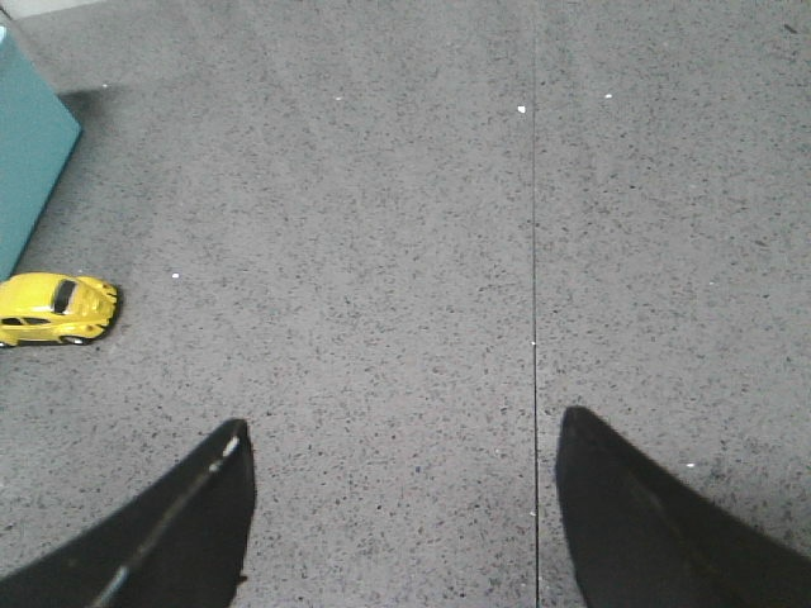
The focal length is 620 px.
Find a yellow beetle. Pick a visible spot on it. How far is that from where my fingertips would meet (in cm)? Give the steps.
Where the fingertips would meet: at (417, 460), depth ≈ 11.7 cm
Yellow beetle: at (46, 307), depth ≈ 42.3 cm
Ahead = object depth - fingertip depth = 42.3 - 11.7 = 30.6 cm
Right of the fingertips ≈ -24.2 cm
Down from the fingertips ≈ -2.0 cm
Total distance = √(ahead² + right² + down²) = √(30.6² + (-24.2)² + (-2.0)²) = 39.1 cm
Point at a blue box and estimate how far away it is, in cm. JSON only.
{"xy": [38, 127], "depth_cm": 51.9}
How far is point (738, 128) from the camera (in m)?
0.39
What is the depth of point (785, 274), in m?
0.34
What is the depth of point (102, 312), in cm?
43.8
